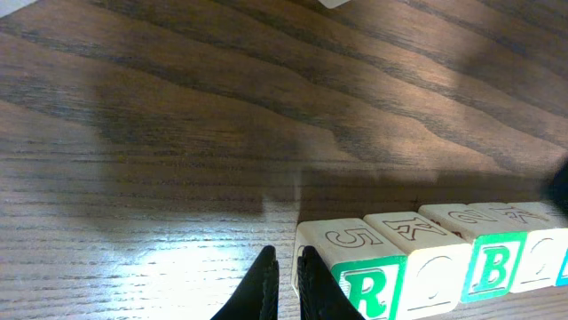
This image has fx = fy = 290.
What is the distance between the camera and the point at (544, 219) in centimetres? Tell me briefly. -> Roughly 13.6 centimeters from the viewpoint.
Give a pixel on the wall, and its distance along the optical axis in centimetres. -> I can't answer that: there isn't a wall in the photo.
